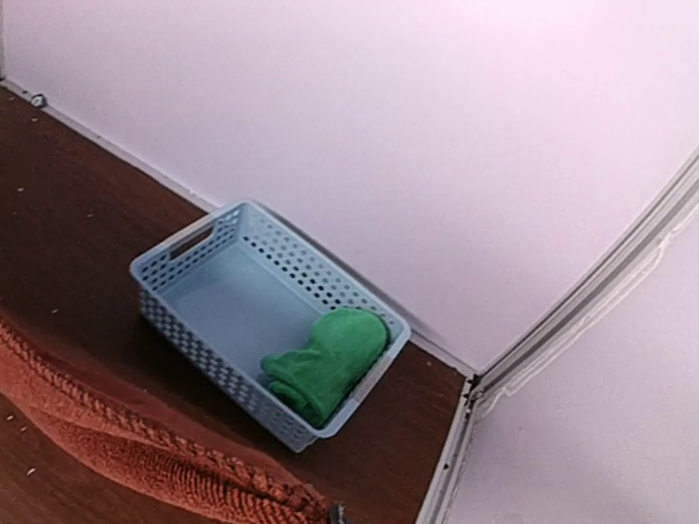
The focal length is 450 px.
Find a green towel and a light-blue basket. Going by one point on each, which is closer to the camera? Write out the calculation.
Green towel: at (314, 377), depth ≈ 49.7 cm
Light-blue basket: at (237, 289), depth ≈ 61.8 cm
Compare the depths: 49.7 < 61.8
Closer to the camera: green towel
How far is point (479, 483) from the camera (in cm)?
52.4
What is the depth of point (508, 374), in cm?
62.9
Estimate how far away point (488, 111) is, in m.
0.454
